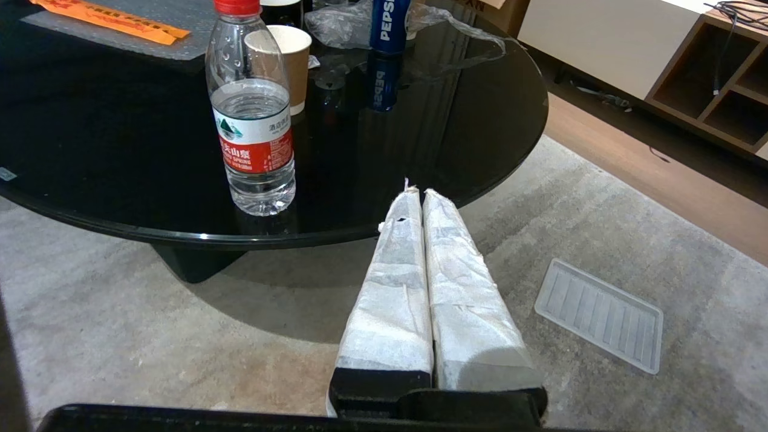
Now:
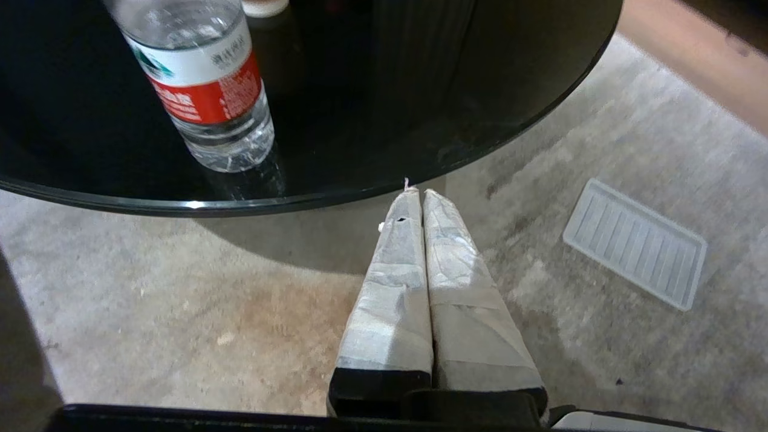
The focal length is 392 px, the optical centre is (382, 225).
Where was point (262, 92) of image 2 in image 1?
[292, 158]
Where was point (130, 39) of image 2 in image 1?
[217, 113]
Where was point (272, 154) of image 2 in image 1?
[290, 209]
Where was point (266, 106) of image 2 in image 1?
[293, 170]
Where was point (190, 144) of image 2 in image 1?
[235, 192]
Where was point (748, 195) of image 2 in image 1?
[691, 272]
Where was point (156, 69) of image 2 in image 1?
[231, 133]
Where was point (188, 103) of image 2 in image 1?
[246, 157]
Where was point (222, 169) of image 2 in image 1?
[256, 212]
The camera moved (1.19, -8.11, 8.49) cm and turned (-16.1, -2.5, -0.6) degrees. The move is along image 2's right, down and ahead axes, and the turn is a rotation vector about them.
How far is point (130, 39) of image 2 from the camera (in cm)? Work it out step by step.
In image 1: (217, 113)
Lens distortion: small
With the camera's turn undone = (217, 113) rotated by (16.1, 2.5, 0.6) degrees = (218, -19)
Shift in x = 218 - 130 = 88 px
Pixels from centre = 218 - 382 = -164 px
Depth = (focal length * move right - pixels from centre * move ahead) / shift = (392 * 1.19 - (-164) * 8.49) / 88 = (466.48 - (-1392.36)) / 88 = 1858.84 / 88 = 21.1 cm
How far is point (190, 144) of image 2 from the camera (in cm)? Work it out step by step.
In image 1: (235, 192)
Lens distortion: small
With the camera's turn undone = (235, 192) rotated by (16.1, 2.5, 0.6) degrees = (246, 75)
Shift in y = 75 - 144 = -69 px
Pixels from centre = 75 - 225 = -150 px
Depth = (focal length * move down - pixels from centre * move ahead) / shift = (392 * (-8.11) - (-150) * 8.49) / (-69) = (-3179.12 - (-1273.5)) / (-69) = -1905.62 / (-69) = 27.6 cm
